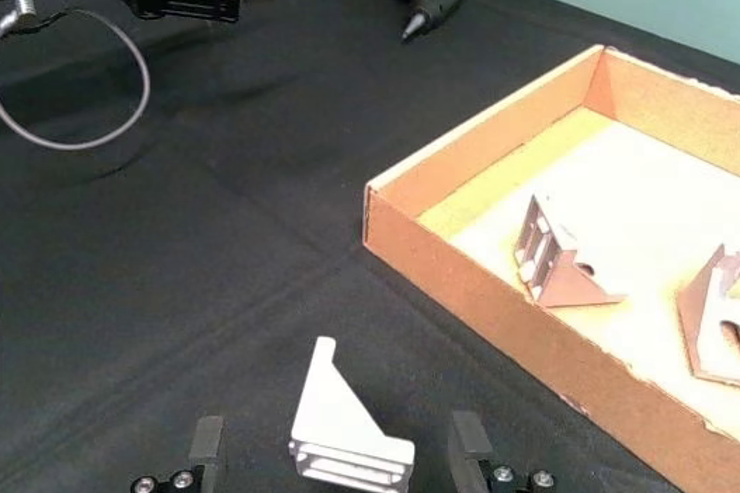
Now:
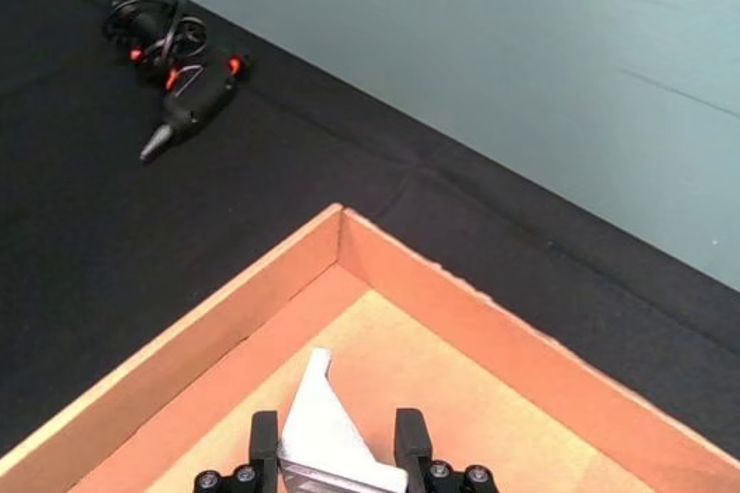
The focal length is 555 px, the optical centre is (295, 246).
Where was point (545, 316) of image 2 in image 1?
out of view
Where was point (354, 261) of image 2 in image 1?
[602, 100]
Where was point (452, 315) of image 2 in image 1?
[700, 127]
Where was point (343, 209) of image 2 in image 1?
[604, 49]
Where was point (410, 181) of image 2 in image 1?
hidden
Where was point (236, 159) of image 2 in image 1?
[476, 44]
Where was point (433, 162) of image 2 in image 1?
[645, 49]
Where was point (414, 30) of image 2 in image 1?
out of view
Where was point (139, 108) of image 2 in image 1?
[384, 11]
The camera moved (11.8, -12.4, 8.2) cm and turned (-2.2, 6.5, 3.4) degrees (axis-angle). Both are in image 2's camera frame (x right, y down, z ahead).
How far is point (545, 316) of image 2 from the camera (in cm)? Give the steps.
Same point in image 1: out of view, so can't triangulate
Depth: about 27.6 cm
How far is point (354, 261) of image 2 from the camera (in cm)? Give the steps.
Same point in image 1: (602, 100)
Lens distortion: small
With the camera's turn undone = (602, 100) rotated by (2.2, -6.5, -3.4) degrees = (518, 70)
Shift in y = 70 - 261 = -191 px
Pixels from centre = 70 - 246 = -176 px
Depth = (focal length * move down - pixels from centre * move ahead) / shift = (555 * (-12.4) - (-176) * 8.2) / (-191) = (-6882 - (-1443.2)) / (-191) = -5438.8 / (-191) = 28.5 cm
